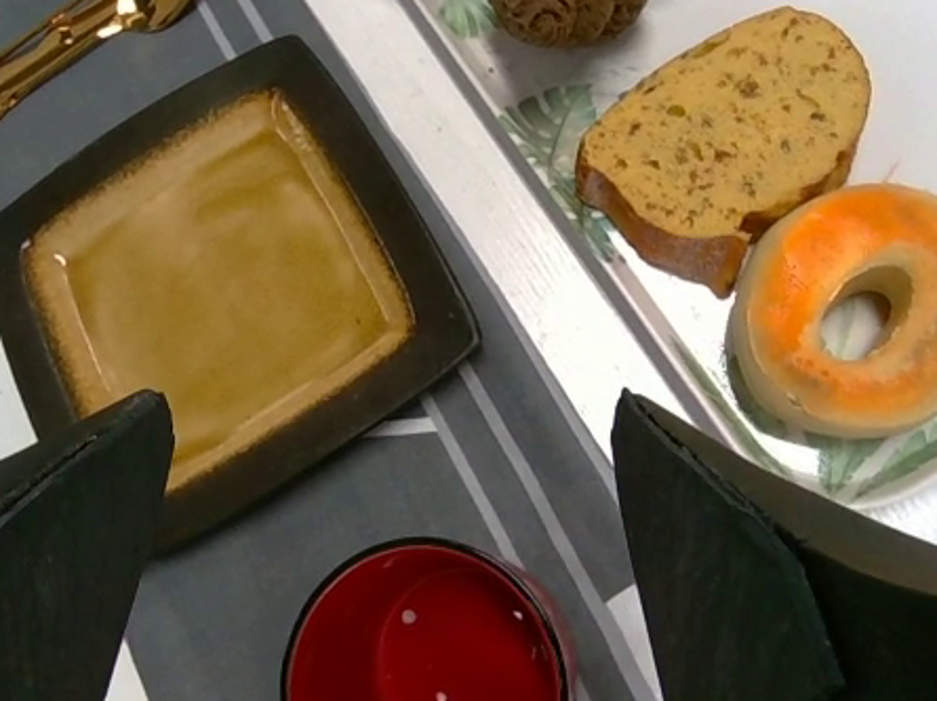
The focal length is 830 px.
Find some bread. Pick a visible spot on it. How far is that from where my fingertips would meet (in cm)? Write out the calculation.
Where the fingertips would meet: at (391, 414), depth ≈ 14.9 cm
Bread: at (725, 133), depth ≈ 33.1 cm
Forward = object depth - fingertip depth = 33.1 - 14.9 = 18.2 cm
Right of the fingertips ≈ 12.7 cm
Down from the fingertips ≈ -9.2 cm
Distance = sqrt(forward^2 + right^2 + down^2) = sqrt(18.2^2 + 12.7^2 + (-9.2)^2) = 24.0 cm
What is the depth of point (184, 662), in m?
0.347
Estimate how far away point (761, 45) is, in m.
0.337
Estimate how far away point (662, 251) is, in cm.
33.9
